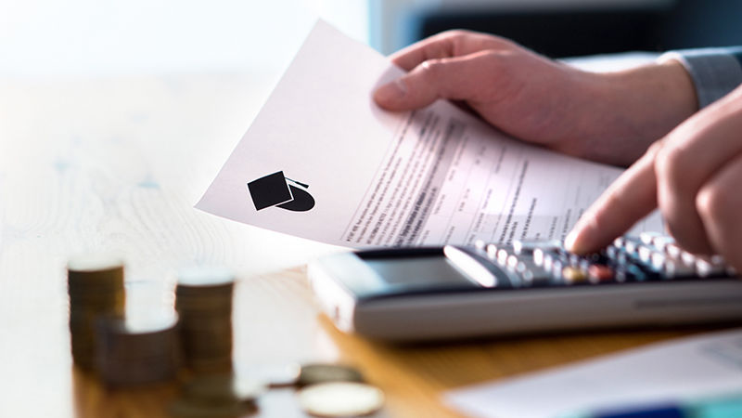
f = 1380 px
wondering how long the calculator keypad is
11.3 centimeters
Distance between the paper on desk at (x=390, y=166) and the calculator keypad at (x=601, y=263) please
19.5 centimeters
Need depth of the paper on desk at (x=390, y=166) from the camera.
76.8 centimeters
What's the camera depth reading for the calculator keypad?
60.1 centimeters
